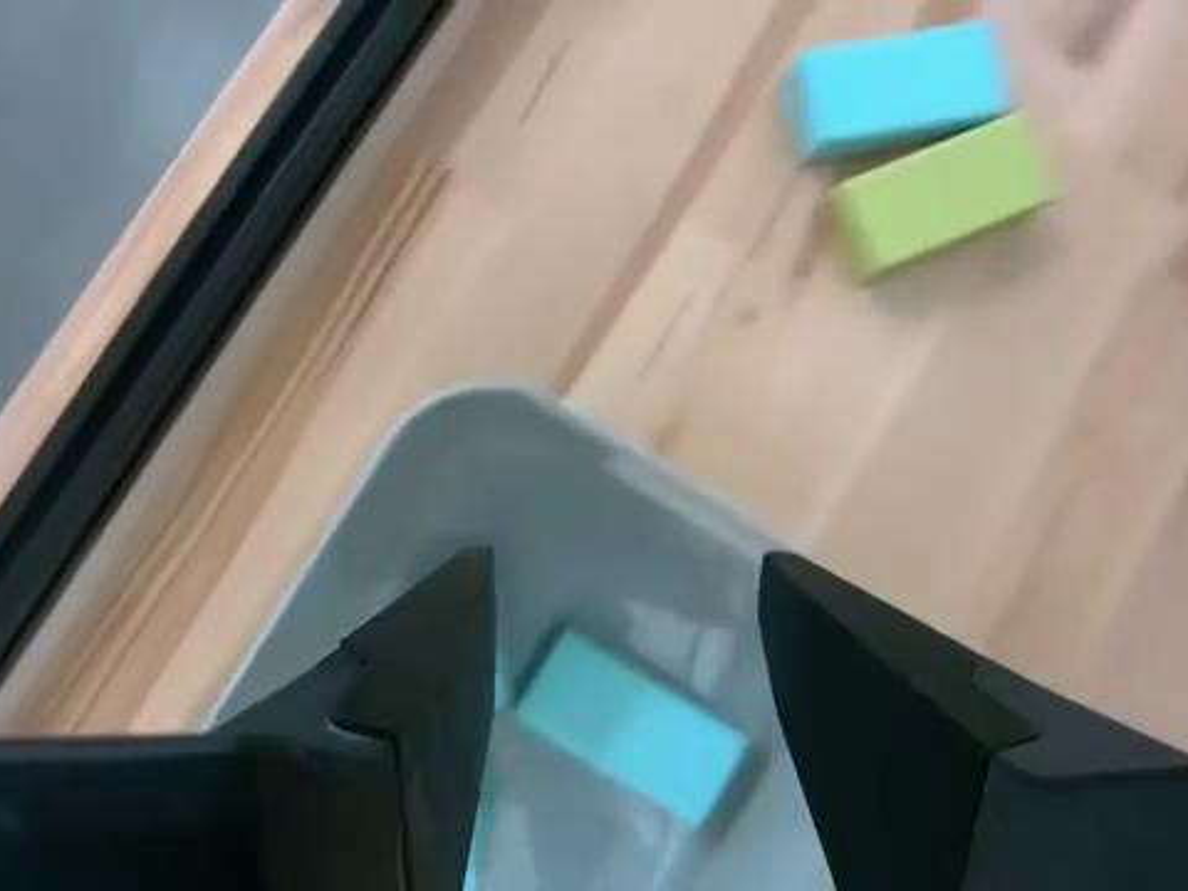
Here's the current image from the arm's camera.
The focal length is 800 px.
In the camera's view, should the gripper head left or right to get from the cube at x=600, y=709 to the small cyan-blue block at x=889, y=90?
right
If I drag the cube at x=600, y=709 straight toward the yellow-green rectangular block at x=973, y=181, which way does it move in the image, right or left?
right
